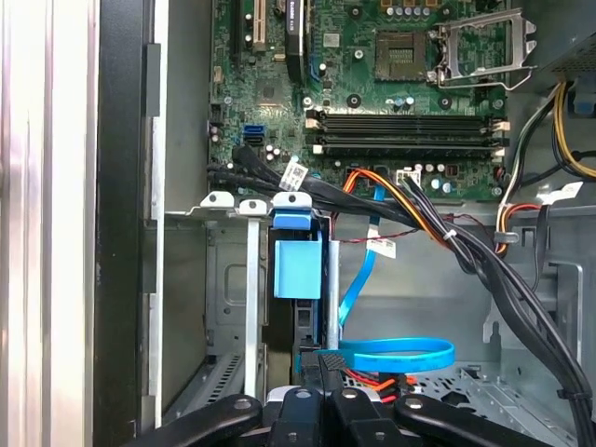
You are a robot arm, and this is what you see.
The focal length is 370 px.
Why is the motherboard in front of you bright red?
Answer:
It isn't red; the motherboard is green.
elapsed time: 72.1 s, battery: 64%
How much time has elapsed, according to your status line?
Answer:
72.1 s
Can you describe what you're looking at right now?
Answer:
I'm looking down into an open desktop computer case with a green motherboard, bundles of black and coloured cables, a flat blue cable and a light-blue plastic part in a bay, with my black gripper at the bottom edge.
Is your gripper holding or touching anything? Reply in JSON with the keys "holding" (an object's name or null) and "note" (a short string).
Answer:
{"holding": null, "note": "No object is clearly held; the gripper is at the bottom edge of the view, and contact with the parts near its tip can't be confirmed."}
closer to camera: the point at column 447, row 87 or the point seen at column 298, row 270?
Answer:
the point seen at column 298, row 270
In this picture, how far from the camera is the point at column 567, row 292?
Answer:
28.3 centimetres
